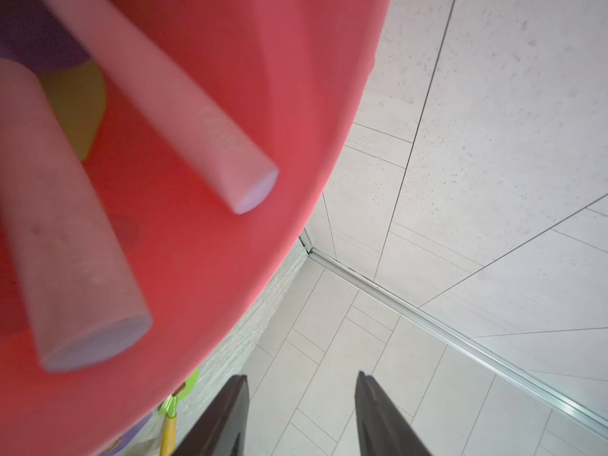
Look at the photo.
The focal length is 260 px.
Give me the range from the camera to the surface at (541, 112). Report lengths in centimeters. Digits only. 15.6
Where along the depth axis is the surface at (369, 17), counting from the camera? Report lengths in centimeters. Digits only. 9.7
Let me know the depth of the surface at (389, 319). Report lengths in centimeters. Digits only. 71.2
